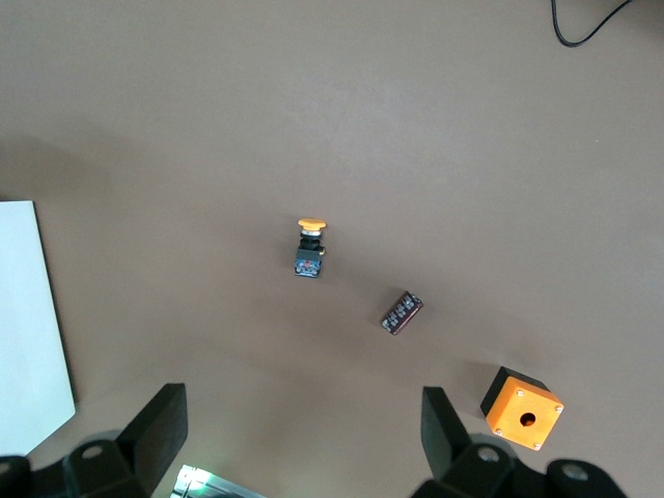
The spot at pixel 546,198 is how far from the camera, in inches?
Approximately 22 inches
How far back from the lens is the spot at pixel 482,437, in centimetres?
Approximately 62 centimetres
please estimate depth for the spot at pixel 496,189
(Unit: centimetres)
Approximately 56 centimetres
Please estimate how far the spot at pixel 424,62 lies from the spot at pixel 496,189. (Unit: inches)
Approximately 8 inches
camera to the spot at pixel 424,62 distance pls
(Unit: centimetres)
Approximately 53 centimetres
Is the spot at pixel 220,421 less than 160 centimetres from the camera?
Yep
